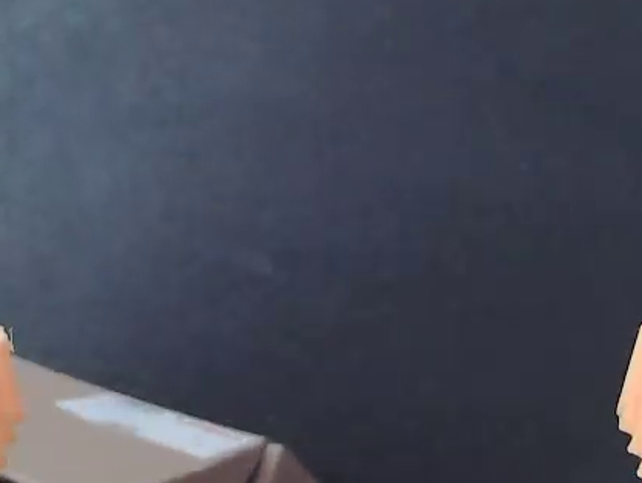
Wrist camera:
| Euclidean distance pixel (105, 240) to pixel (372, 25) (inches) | 8.5 |
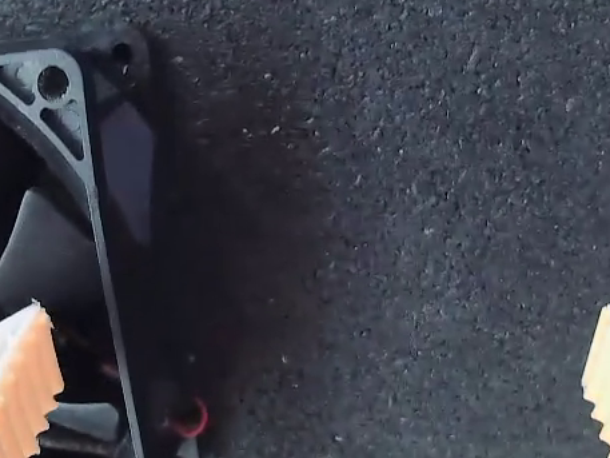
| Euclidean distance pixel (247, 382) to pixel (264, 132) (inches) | 2.0 |
